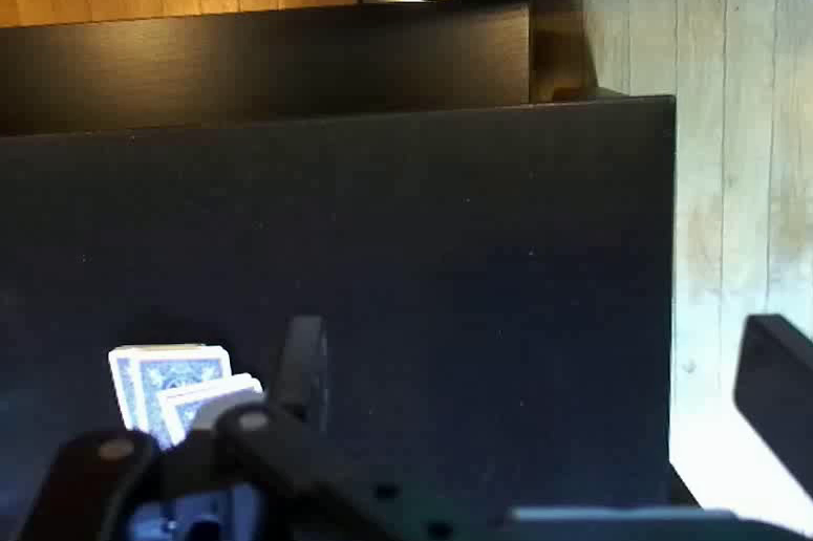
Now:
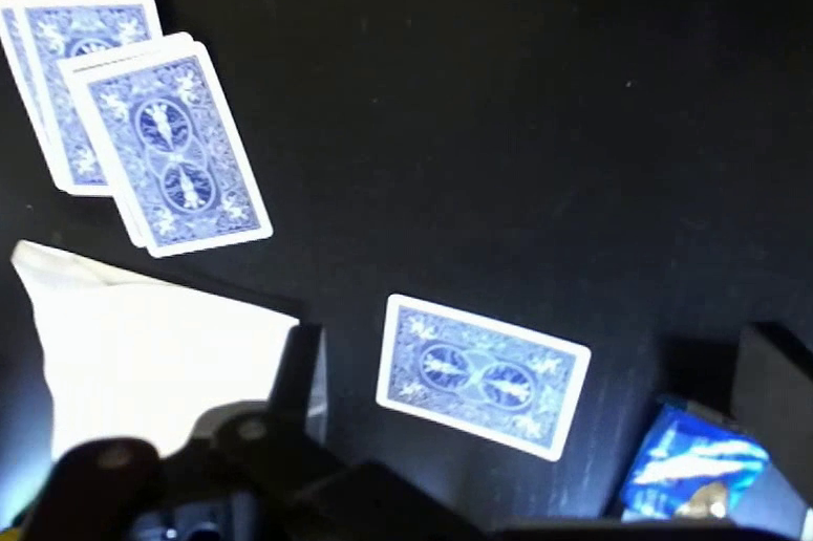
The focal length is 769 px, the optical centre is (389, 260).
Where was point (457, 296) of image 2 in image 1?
hidden
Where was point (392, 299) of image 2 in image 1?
hidden
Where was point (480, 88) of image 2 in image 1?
[435, 405]
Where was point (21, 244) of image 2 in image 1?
hidden
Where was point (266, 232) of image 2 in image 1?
hidden
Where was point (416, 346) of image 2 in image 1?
out of view
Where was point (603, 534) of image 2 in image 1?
on the gripper
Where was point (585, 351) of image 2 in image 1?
out of view
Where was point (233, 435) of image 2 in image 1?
on the gripper
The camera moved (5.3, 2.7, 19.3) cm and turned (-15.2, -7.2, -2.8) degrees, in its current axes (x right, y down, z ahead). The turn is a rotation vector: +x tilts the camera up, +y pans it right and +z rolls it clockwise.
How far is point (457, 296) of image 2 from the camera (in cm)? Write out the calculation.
In image 1: hidden, so can't triangulate
Depth by eye ≈ 31.8 cm
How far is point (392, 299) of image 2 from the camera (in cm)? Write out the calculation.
In image 1: hidden, so can't triangulate
Depth by eye ≈ 33.0 cm
